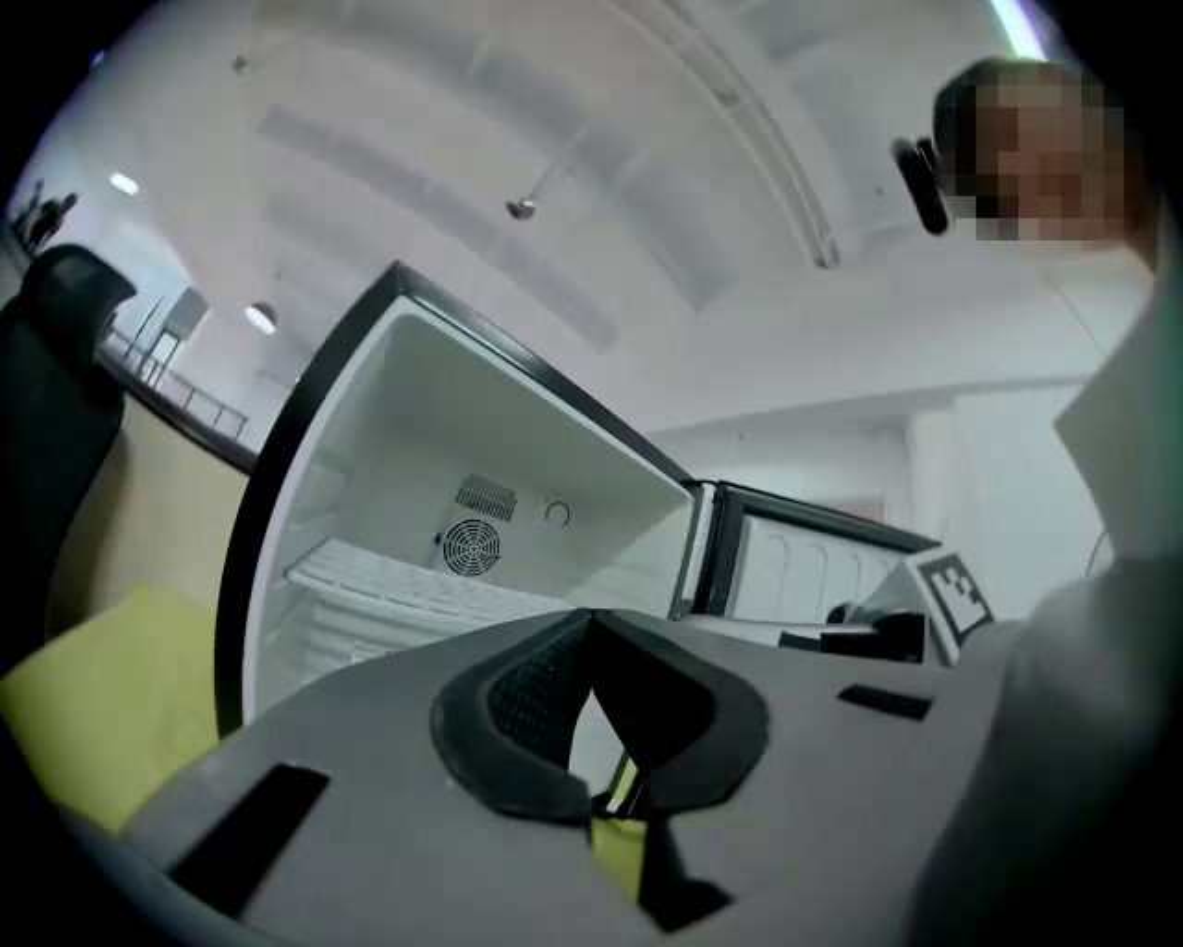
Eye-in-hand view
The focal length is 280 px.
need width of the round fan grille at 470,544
75 millimeters

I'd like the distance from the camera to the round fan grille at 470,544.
364 millimeters

